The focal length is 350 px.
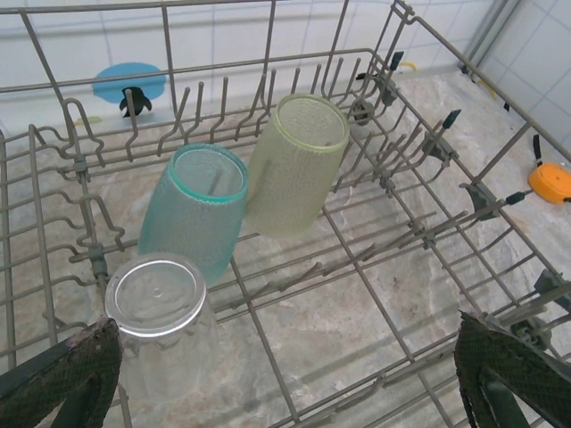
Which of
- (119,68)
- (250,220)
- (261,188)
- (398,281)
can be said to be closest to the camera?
(261,188)

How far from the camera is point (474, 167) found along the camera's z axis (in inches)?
19.62

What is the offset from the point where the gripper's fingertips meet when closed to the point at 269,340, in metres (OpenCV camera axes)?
(-0.015, 0.080, 0.221)

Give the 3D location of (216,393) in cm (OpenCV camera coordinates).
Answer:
(-5.6, 14.6, 28.5)

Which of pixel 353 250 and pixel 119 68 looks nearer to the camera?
pixel 353 250

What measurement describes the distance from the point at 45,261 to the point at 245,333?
169 mm

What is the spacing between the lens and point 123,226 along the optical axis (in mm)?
360

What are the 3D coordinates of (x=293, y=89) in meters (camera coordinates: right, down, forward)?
(0.013, -0.194, 0.538)

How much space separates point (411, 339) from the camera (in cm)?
33.7

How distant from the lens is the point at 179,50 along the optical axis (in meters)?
0.44

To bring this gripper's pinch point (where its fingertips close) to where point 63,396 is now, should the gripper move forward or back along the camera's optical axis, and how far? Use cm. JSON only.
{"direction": "back", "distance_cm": 2.4}

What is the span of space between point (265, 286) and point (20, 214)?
25.4 cm

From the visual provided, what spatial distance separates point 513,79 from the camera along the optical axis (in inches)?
25.34

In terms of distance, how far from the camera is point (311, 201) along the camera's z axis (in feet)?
0.95

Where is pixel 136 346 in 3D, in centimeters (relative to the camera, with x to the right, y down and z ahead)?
(-8.2, 7.3, 19.3)

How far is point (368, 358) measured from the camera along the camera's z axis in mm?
319

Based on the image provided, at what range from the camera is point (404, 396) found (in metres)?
0.30

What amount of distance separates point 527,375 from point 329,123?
0.22 metres

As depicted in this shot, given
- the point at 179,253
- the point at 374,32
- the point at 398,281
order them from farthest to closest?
the point at 374,32 > the point at 398,281 > the point at 179,253

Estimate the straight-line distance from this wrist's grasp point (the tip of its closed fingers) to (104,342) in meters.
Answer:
0.05

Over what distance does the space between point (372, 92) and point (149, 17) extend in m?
0.29

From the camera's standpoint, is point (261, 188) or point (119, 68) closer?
point (261, 188)

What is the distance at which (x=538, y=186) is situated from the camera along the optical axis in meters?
0.48

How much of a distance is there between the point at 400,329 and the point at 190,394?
7.93 inches

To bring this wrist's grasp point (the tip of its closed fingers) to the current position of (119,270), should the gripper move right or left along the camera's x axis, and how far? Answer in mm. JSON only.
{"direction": "left", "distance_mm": 101}

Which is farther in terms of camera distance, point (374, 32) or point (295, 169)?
point (374, 32)

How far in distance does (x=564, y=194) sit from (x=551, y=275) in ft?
0.74
